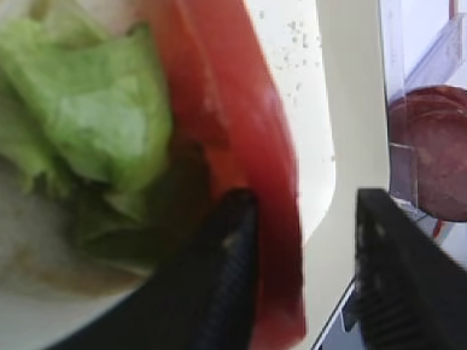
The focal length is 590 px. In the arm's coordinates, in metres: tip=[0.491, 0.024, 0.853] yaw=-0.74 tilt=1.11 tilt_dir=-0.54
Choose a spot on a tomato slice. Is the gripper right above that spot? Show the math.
Tomato slice: pixel (226, 103)
Where the gripper would land: (84, 184)
Error right in the picture ≈ -0.017 m (measured in the arm's xy plane; from this camera angle, the point appears right of the landing spot)
Error up in the picture ≈ 0.029 m
Picture right, in the arm's axes = (cos(yaw), sin(yaw)) = (cos(-0.74), sin(-0.74)) = (0.738, -0.674)
Picture up, in the arm's axes = (-sin(yaw), cos(yaw)) = (0.674, 0.738)
Move = error right × picture right + error up × picture up = -0.017 × (0.738, -0.674) + 0.029 × (0.674, 0.738) = (0.007, 0.033) m
Goal = tip + move = (0.491, 0.024) + (0.007, 0.033) = (0.498, 0.057) m
Distance to move = √(0.007² + 0.033²) = 0.034 m
Lined up (within 0.02 m)? 0.034 ≥ 0.02, so no
